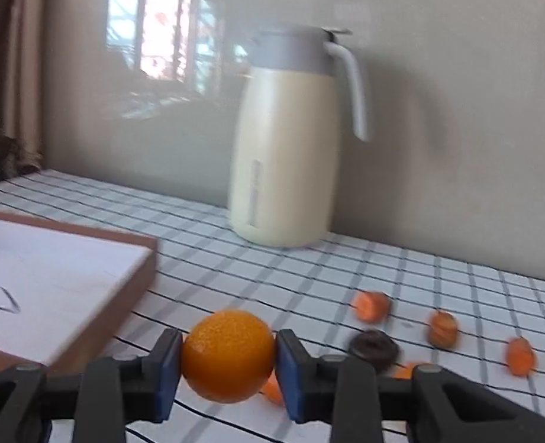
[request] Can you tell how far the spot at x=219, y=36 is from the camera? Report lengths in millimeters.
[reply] 653
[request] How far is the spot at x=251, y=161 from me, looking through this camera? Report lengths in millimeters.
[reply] 530
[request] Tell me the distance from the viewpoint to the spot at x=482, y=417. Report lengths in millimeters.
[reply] 73
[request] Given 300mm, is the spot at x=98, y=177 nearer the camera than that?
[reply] no
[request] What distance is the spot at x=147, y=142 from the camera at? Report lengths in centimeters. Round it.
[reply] 74
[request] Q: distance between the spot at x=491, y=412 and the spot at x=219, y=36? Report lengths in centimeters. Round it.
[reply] 68
